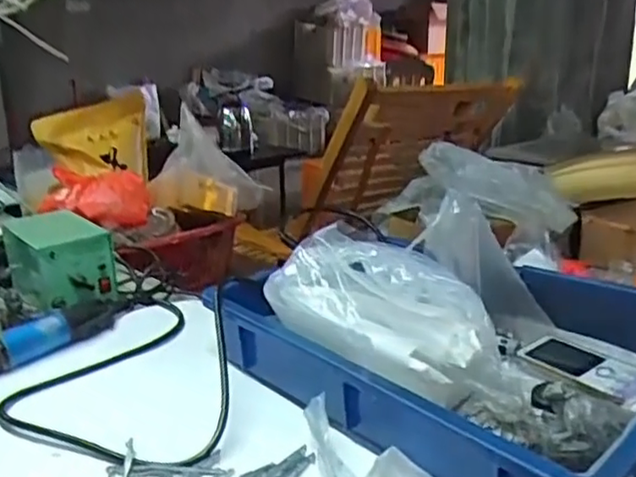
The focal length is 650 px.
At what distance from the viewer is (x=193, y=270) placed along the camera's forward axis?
1.30 metres

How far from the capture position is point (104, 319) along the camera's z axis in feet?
2.61

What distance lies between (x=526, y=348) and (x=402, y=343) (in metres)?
0.16

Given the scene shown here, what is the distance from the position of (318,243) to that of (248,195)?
0.79m

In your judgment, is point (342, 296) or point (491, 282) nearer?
point (342, 296)

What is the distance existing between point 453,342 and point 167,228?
755 millimetres

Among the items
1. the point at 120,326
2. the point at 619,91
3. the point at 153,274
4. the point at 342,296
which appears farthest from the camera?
the point at 619,91

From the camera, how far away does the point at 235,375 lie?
71.5 centimetres

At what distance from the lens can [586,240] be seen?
3.082 ft

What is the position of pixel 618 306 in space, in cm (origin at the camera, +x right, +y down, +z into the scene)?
(29.3, 6.6, 63.1)

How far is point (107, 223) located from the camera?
3.803ft

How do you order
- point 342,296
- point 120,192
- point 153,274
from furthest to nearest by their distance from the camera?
point 120,192 → point 153,274 → point 342,296

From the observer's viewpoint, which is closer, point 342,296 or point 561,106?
point 342,296

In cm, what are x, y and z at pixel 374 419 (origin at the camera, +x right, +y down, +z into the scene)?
(4.8, 15.4, 55.2)

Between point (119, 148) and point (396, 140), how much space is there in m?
0.67

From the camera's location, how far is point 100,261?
85.4cm

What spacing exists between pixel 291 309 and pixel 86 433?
266 millimetres

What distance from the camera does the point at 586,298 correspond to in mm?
653

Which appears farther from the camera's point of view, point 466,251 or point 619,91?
point 619,91

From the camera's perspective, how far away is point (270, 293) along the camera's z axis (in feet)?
2.06

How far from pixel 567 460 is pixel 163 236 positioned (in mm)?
874

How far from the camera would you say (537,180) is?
96.2 centimetres

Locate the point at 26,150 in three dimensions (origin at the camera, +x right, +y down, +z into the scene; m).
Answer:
(-0.647, -0.194, 1.440)
